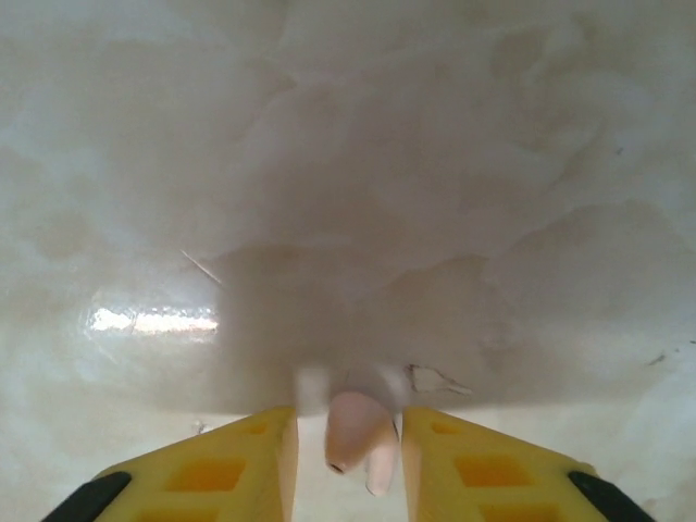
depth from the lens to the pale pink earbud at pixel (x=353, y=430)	91 millimeters
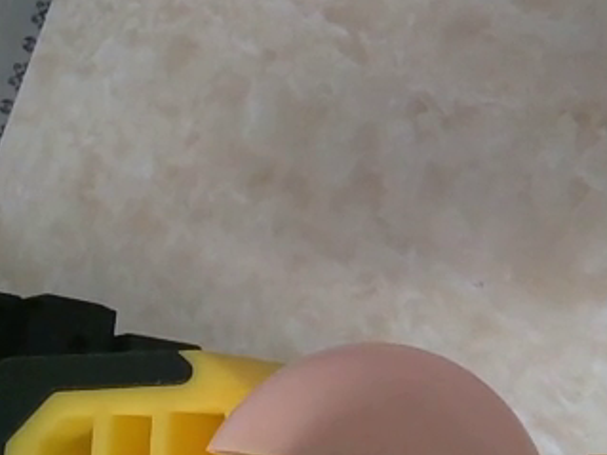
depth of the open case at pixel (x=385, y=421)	100 millimeters
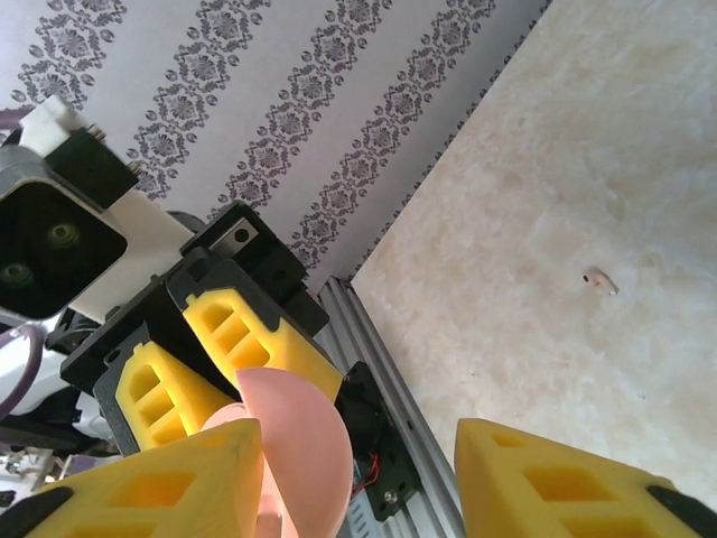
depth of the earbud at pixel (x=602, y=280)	384 millimeters
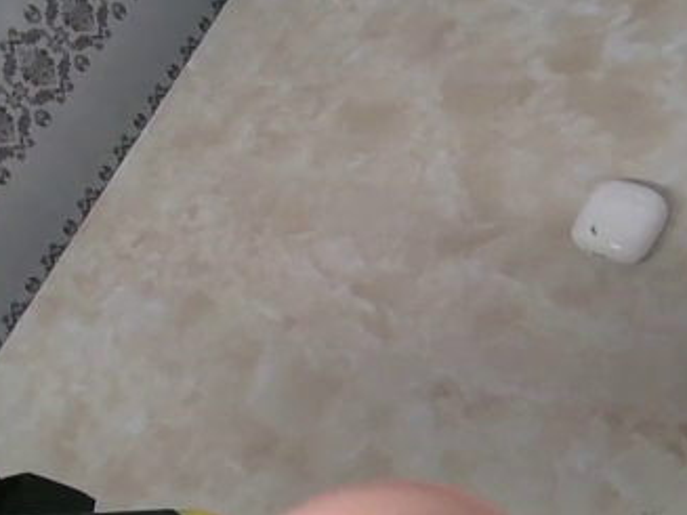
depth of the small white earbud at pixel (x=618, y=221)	432 millimeters
